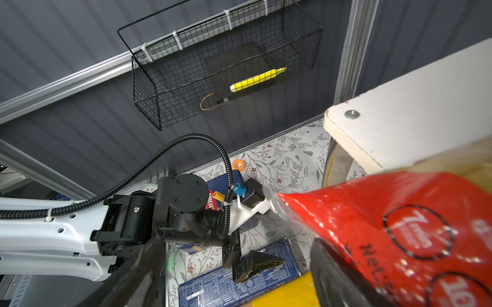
Operator: Which way is the narrow blue box @ (212, 290) from the hand, and how far along each of the hand's axes? Use a full sentence.
Robot: Your fingertips get to the narrow blue box @ (212, 290) if you move the hand 57 mm to the left, 330 mm down and 144 mm forward.
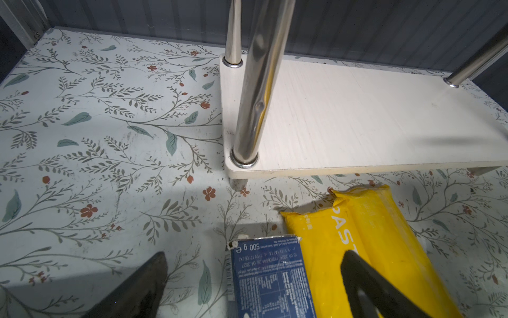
Operator: Which way is the narrow dark-blue box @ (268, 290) from the hand, and how far along each of the hand's axes? Use a full sentence.
Robot: Your fingertips get to the narrow dark-blue box if you move the hand 13 mm to the right, 80 mm down and 29 mm forward.
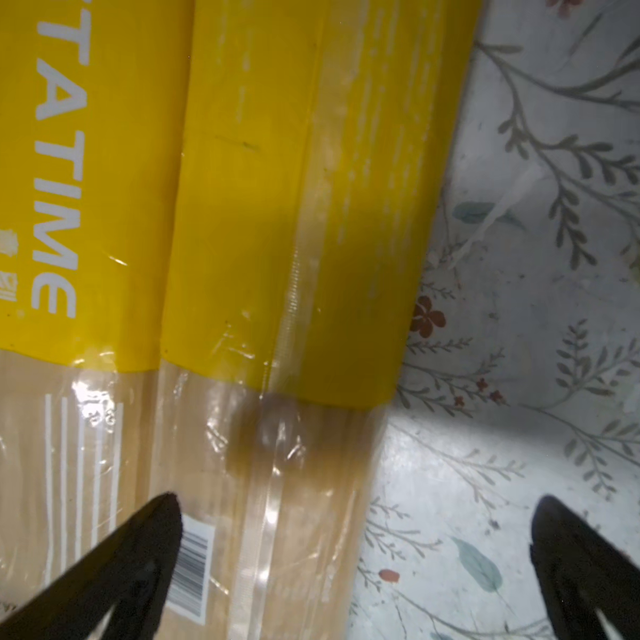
Operator: Which way is the long yellow bag @ (66, 101) from the hand, and how far along each of the hand's axes? Use a full sentence.
Robot: Your fingertips get to the long yellow bag @ (66, 101) if you move the hand 85 mm to the left, 93 mm up and 54 mm forward.
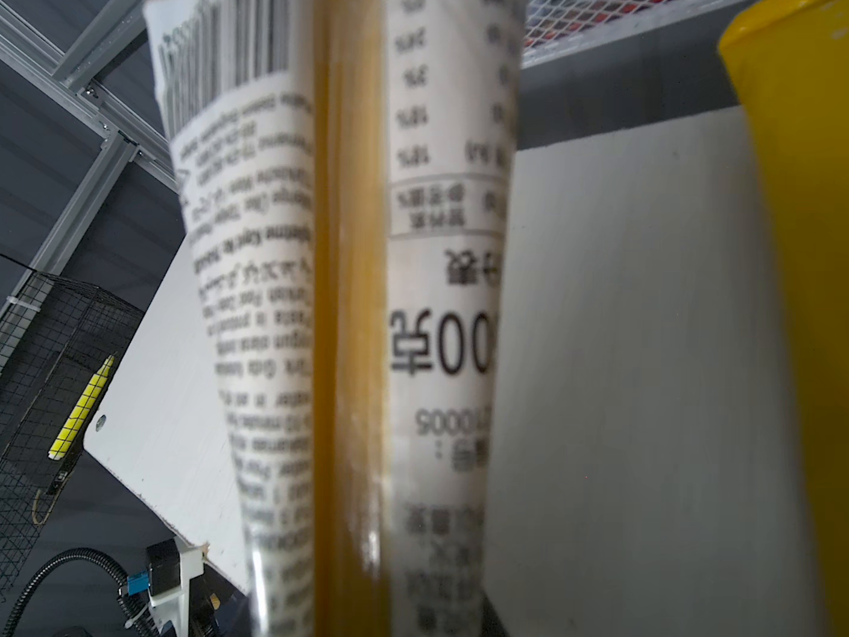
Operator: Which way is the long yellow bag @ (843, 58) from the hand, and how far along each of the hand's axes? Use a full sentence.
Robot: Your fingertips get to the long yellow bag if you move the hand 105 mm to the right, 96 mm up and 44 mm forward.
